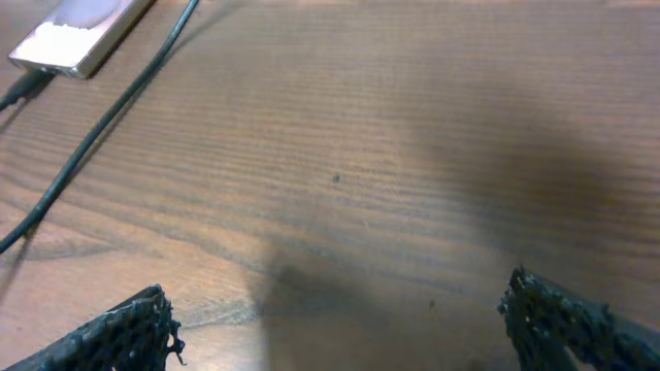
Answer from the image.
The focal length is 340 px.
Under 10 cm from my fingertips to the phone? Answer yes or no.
No
